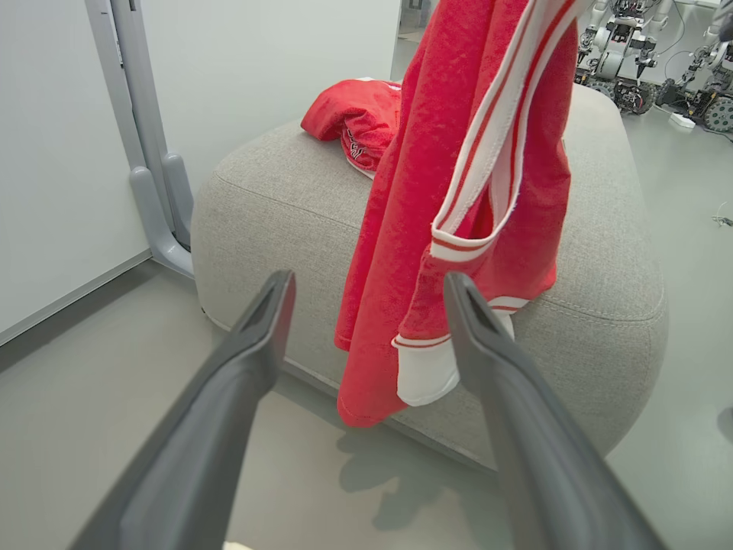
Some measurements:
<question>What's the distance between the spot at (616,183) and the spot at (330,131) in meters?</question>
<answer>My estimate is 0.376 metres.</answer>
<question>what is distance between the spot at (181,361) and the spot at (98,31)
Answer in meters.</question>
<answer>It comes to 0.501 metres.</answer>
<question>The spot at (616,183) is how far from the camera in meters?</question>
<answer>0.482 metres.</answer>
<question>farther from camera: the spot at (455,33) or the spot at (330,131)?</question>
<answer>It would be the spot at (330,131).</answer>
<question>Which would the camera see as farther away: the spot at (181,361) or the spot at (368,461)?</question>
<answer>My answer is the spot at (181,361).</answer>
<question>How far from the camera would you say the spot at (98,31) is in meters?</question>
<answer>Roughly 0.482 metres from the viewpoint.</answer>
